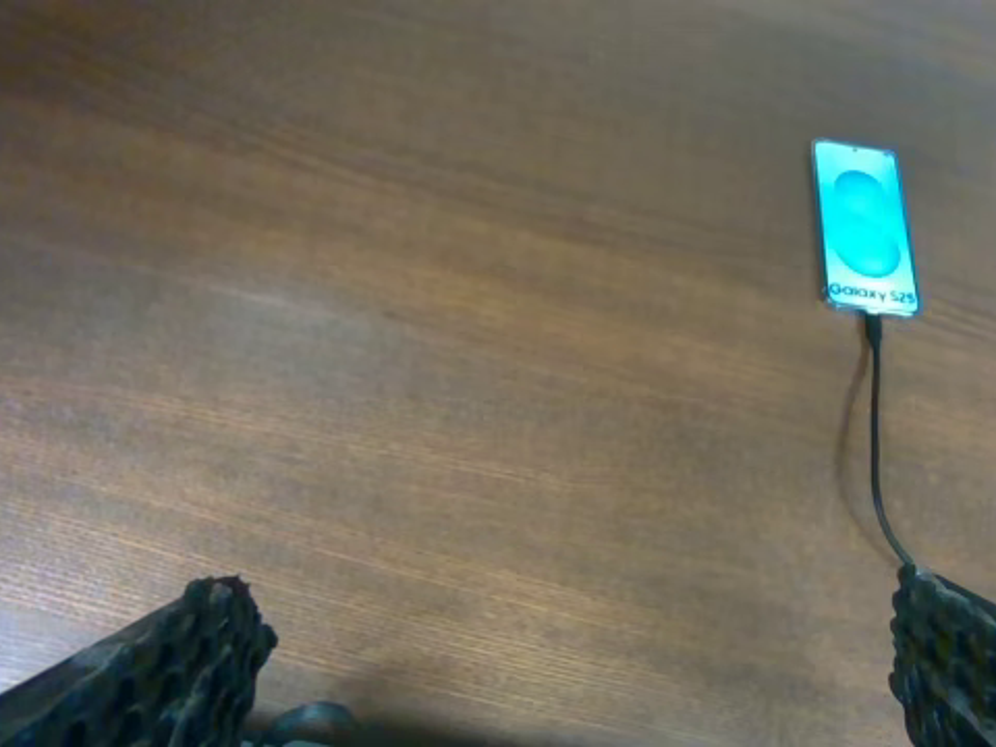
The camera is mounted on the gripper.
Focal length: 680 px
Are the gripper fingertips closer than 40 inches to the phone at pixel (870, 287)? (Y/N) Y
